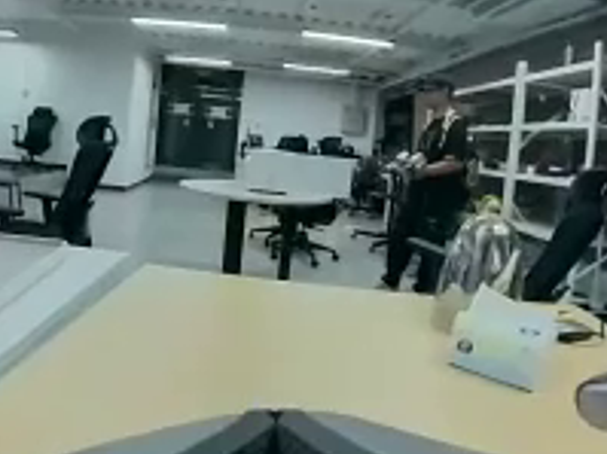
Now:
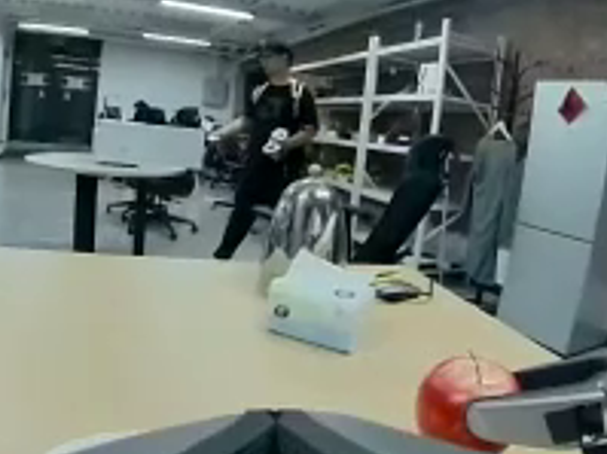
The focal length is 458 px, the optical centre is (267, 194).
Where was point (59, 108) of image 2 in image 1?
[203, 136]
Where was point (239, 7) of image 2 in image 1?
[379, 36]
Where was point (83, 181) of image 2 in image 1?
[234, 206]
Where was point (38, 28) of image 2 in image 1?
[184, 61]
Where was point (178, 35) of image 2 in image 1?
[319, 65]
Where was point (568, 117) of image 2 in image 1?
out of view
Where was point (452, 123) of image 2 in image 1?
out of view
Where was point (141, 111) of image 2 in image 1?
[287, 140]
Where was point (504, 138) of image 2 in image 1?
out of view
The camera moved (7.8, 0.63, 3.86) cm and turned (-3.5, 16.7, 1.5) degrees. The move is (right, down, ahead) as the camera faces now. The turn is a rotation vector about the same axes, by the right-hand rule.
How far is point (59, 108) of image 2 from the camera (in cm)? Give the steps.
Same point in image 1: (203, 136)
Lens distortion: too large to triangulate
Estimated depth: about 490.6 cm
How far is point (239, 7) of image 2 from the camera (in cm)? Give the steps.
Same point in image 1: (379, 36)
Lens distortion: too large to triangulate
Estimated depth: about 500.0 cm
